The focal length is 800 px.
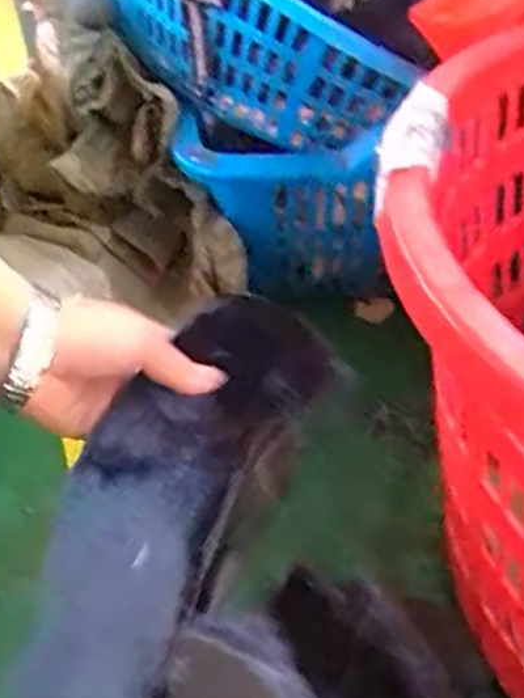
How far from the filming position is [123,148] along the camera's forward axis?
2.431ft

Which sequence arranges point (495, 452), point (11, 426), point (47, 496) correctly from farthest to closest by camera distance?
point (11, 426) → point (47, 496) → point (495, 452)

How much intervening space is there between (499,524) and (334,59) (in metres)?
0.386

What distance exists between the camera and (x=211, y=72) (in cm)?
66.9

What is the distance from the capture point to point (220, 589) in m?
0.368

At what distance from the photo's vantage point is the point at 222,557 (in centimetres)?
37.1

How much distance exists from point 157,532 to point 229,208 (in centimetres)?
37.5

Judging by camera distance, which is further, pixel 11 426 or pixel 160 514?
pixel 11 426

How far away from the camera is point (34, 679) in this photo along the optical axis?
0.382 meters

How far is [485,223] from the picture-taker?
0.531 metres

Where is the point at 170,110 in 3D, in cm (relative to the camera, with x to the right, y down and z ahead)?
(-8.0, -21.1, 70.5)

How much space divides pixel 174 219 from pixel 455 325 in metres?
0.518

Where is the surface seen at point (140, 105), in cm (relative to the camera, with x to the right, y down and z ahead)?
(-10.9, -21.9, 71.8)

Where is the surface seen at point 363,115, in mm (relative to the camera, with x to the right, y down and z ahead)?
(82, -188, 639)

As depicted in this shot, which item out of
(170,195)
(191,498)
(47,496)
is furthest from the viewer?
(170,195)

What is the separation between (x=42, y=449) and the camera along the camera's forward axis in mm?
645

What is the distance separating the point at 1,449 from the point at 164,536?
1.037 feet

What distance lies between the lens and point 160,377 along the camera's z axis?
41.1 cm

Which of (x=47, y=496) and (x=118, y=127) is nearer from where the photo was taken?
(x=47, y=496)

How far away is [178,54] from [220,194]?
0.403 feet

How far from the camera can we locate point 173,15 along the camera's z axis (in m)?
0.657

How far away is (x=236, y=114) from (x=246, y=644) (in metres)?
0.495
